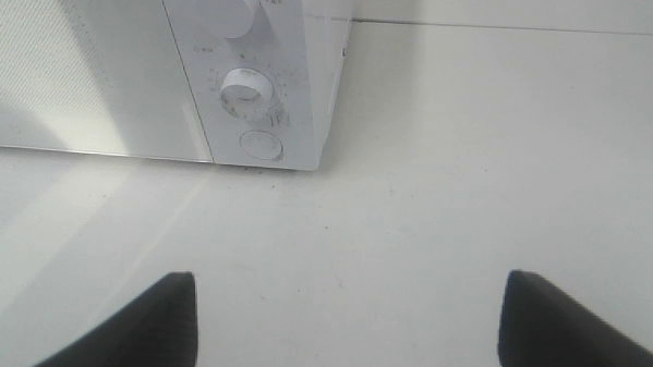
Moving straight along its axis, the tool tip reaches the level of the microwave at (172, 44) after 0.29 metres.
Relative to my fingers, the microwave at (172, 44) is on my left.
